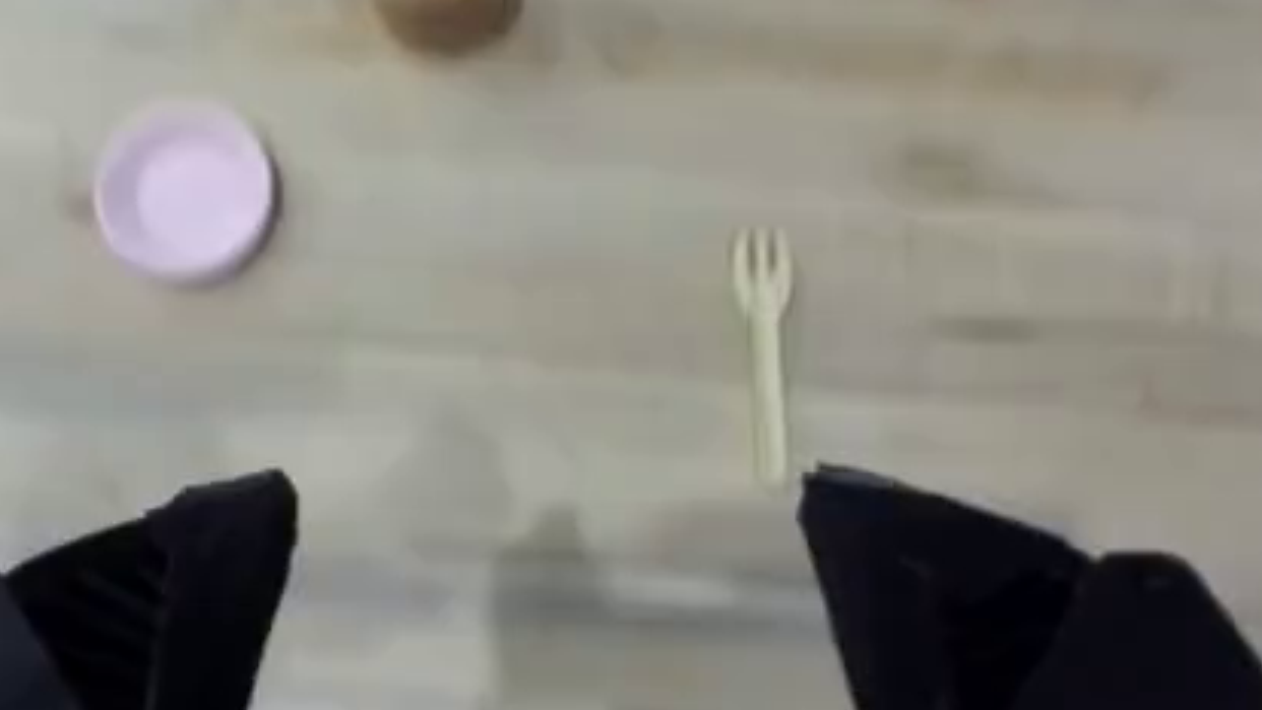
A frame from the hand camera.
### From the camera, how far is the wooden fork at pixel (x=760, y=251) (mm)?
About 490 mm.

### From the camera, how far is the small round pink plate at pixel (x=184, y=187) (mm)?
About 498 mm.

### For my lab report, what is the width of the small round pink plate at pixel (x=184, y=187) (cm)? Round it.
Around 8 cm, I'd say.

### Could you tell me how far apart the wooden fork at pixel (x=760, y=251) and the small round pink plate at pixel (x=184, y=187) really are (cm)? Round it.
It comes to 26 cm.

